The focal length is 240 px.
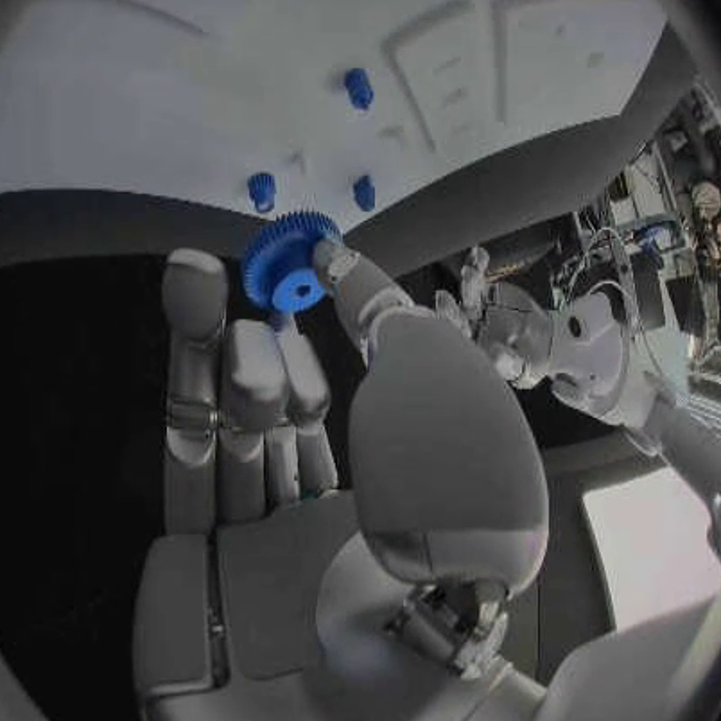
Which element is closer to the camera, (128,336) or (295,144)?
(295,144)

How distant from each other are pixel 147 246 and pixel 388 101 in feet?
0.790

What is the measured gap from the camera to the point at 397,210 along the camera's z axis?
0.302m

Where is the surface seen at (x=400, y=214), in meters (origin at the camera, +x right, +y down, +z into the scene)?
(0.059, -0.164, 0.315)

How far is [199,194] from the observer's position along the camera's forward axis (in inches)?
5.67

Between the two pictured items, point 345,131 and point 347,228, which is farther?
point 347,228

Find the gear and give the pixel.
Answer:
[289, 260]

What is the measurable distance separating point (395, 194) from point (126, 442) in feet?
1.829

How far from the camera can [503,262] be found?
120.9cm

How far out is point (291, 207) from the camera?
0.690 ft

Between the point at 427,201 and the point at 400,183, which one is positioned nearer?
the point at 400,183

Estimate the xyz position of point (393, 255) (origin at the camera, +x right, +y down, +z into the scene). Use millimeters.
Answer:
(72, -177, 490)

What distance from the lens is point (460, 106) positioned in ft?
0.425

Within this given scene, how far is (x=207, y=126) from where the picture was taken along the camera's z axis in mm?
95

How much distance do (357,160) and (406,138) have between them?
43 millimetres

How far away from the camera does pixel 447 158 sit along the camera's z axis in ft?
0.645

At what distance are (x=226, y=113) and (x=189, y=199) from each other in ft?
0.259

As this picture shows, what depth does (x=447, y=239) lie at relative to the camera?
472mm
